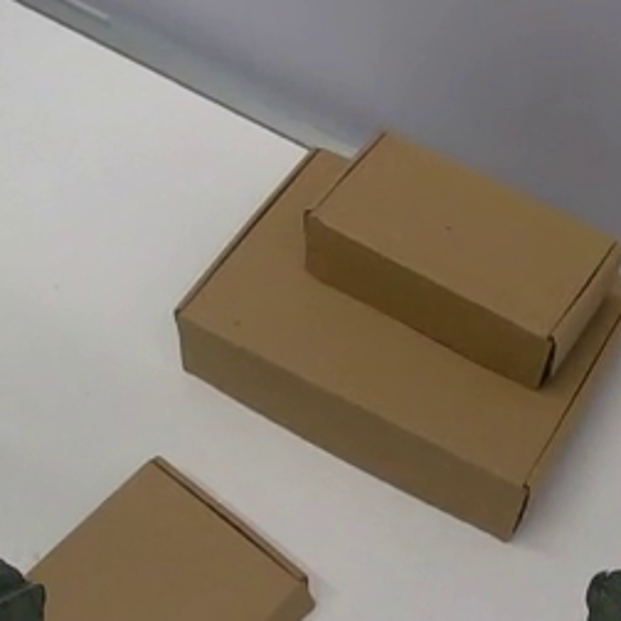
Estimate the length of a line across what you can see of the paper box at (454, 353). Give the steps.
Real span ≈ 25.7 cm
Edges: (235, 244), (575, 414)
Span in pixels = √((575 - 235)² + (414 - 244)²) = 380 px
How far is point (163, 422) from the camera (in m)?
0.672
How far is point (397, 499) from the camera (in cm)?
64.4
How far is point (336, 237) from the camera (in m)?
0.615
